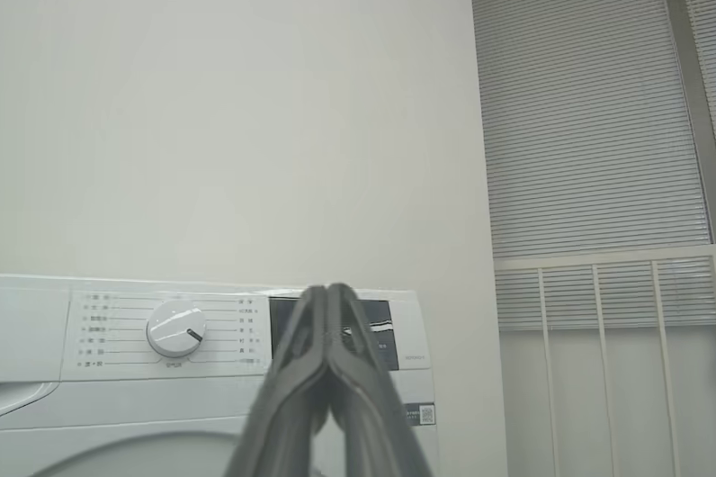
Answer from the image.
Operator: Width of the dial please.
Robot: 56 millimetres
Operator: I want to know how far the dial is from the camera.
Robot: 432 millimetres
